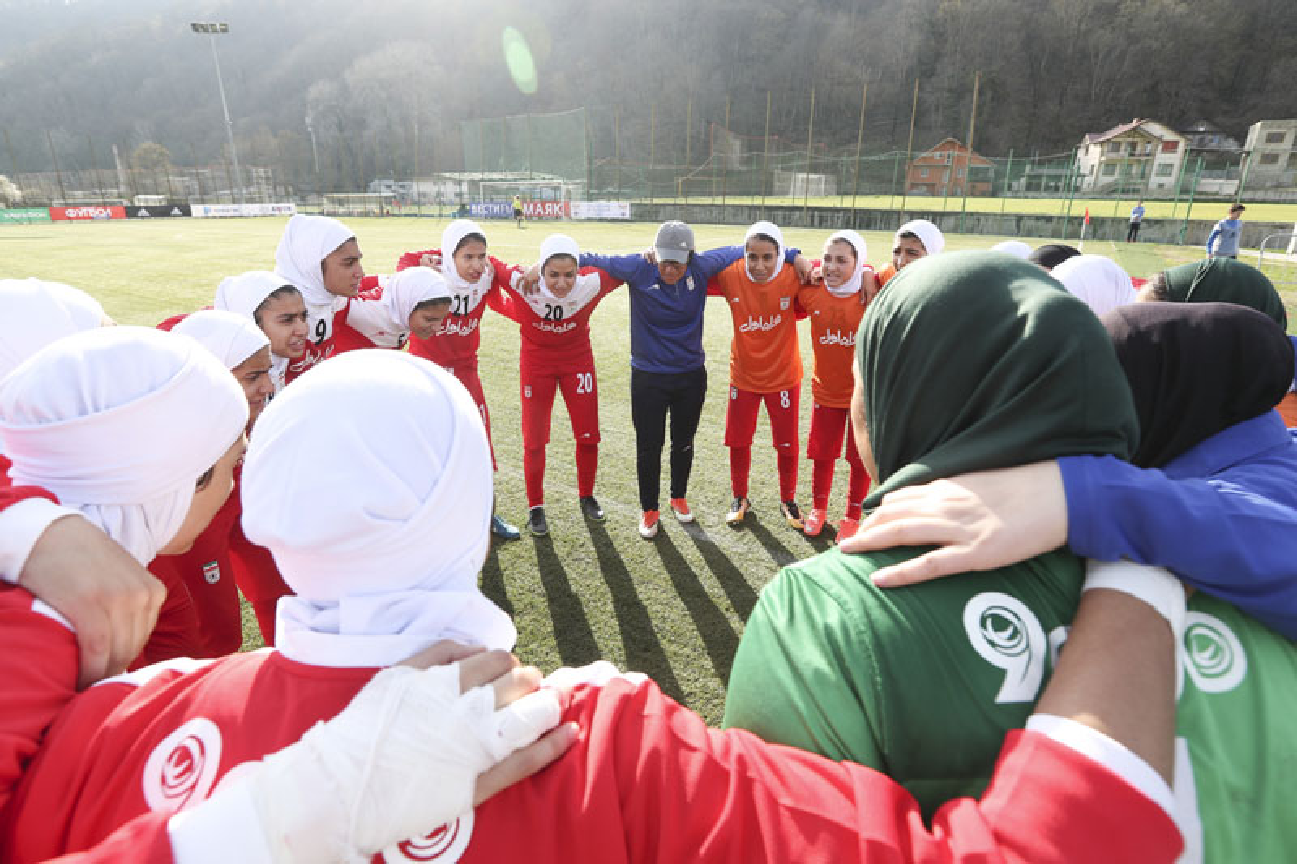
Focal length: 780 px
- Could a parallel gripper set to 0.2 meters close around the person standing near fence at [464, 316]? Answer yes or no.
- no
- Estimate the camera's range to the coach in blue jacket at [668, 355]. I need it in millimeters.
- 3933 millimeters
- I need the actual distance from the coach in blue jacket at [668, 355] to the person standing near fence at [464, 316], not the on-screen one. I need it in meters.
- 1.112 meters
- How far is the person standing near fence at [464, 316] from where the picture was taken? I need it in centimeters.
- 410.7 centimeters
